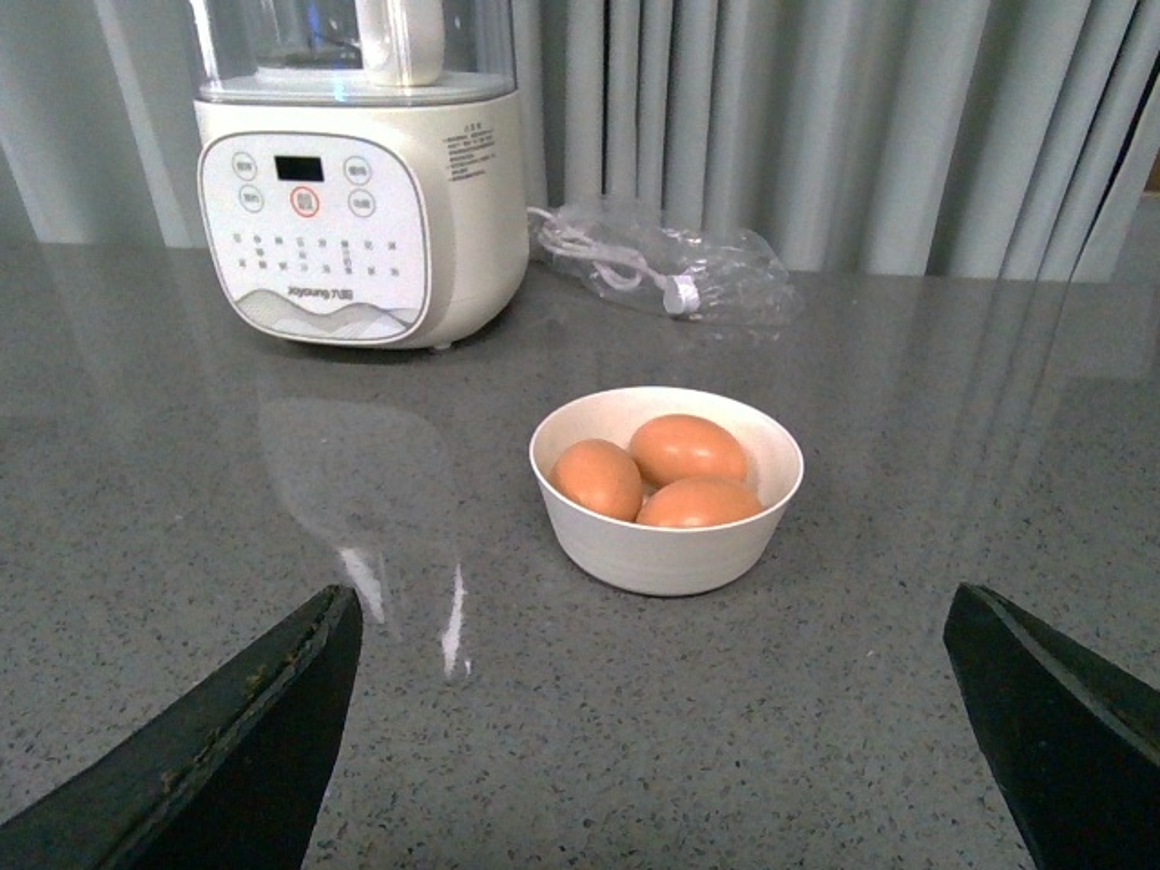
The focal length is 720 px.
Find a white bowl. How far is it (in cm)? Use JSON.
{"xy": [646, 560], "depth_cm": 28.4}
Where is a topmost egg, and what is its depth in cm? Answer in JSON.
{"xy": [675, 444], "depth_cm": 33.6}
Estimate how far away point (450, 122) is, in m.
0.435
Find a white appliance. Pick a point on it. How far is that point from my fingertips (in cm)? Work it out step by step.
Where the fingertips would meet: pixel (638, 606), depth ≈ 10.0 cm
White appliance: pixel (359, 171), depth ≈ 42.4 cm
Ahead = object depth − fingertip depth = 42.4 − 10.0 = 32.4 cm
Right of the fingertips ≈ -13.9 cm
Down from the fingertips ≈ -18.4 cm
Distance = √(ahead² + right² + down²) = √(32.4² + (-13.9)² + (-18.4)²) = 39.8 cm
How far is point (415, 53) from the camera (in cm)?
42.4
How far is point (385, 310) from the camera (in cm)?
46.7
